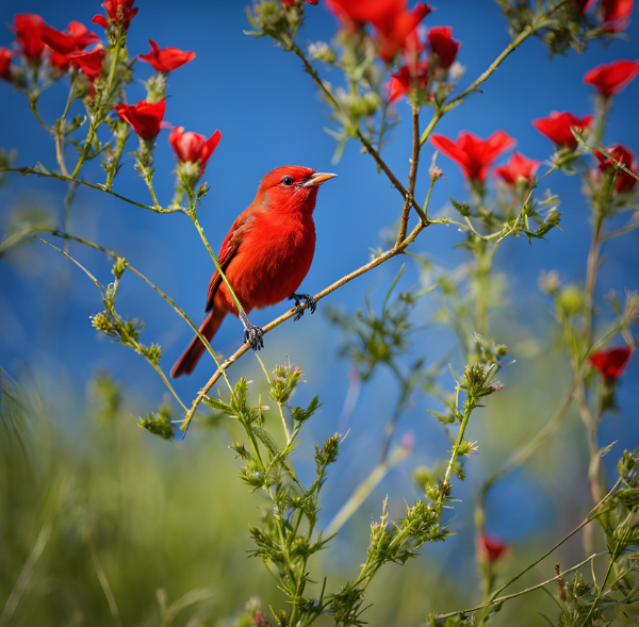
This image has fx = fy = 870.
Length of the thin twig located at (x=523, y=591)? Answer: roughly 11.7 centimetres
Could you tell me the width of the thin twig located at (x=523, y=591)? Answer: roughly 0.2 centimetres
